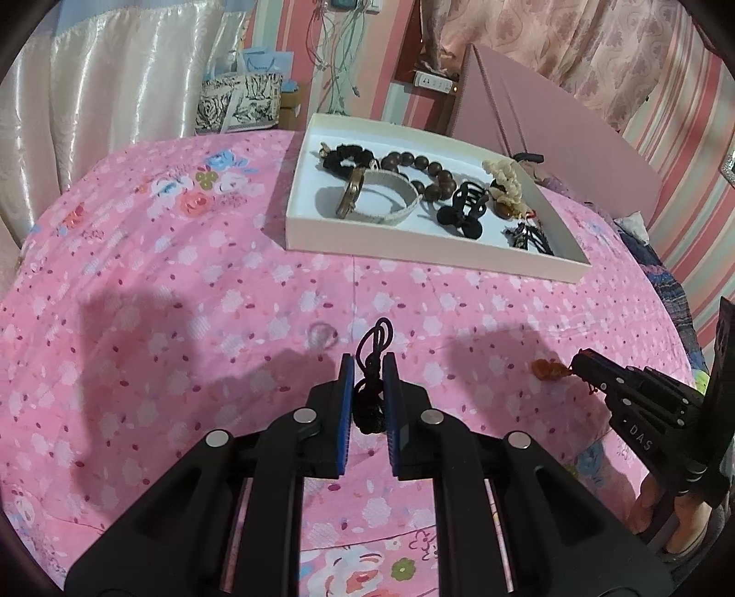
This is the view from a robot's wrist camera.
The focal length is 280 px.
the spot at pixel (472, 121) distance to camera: 86.9 centimeters
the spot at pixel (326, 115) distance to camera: 32.5 centimeters
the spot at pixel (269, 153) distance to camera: 29.3 centimeters
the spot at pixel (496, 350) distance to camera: 19.4 centimeters
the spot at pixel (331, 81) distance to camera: 81.7 centimeters
